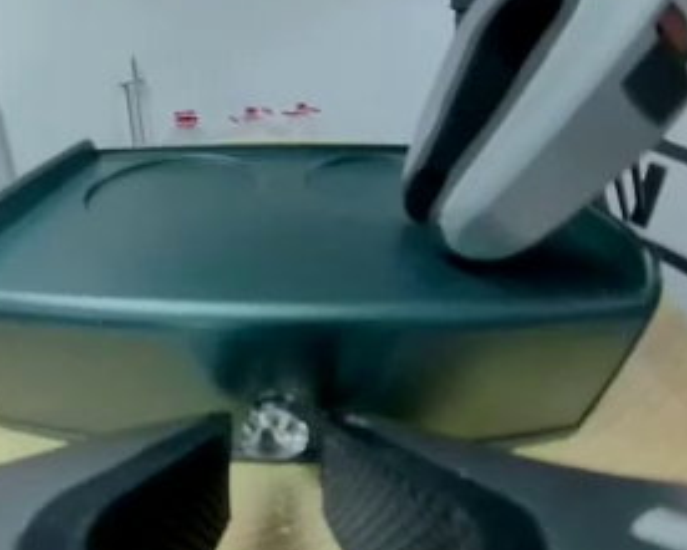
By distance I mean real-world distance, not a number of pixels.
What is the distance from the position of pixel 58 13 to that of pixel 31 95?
372mm

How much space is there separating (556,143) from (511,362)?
0.243ft

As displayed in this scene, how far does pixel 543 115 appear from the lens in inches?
2.84

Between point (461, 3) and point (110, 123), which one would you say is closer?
point (461, 3)

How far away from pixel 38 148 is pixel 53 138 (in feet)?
0.274

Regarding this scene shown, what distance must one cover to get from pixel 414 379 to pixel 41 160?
6.104 feet

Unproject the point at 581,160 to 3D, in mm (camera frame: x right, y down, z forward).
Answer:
(52, -23, 75)

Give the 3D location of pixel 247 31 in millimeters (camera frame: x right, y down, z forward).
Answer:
(-411, -1142, 1498)

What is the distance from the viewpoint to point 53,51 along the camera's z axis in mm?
1085

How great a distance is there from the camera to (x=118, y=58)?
1.256 m

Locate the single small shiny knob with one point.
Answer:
(270, 429)

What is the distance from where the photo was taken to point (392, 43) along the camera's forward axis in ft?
6.317

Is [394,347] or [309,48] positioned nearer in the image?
[394,347]

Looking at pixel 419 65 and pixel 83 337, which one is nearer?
pixel 83 337

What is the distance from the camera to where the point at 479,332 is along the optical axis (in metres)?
0.103

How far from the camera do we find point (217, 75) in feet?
5.052

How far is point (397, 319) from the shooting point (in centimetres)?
10.0

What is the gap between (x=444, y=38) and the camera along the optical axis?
2.083 metres
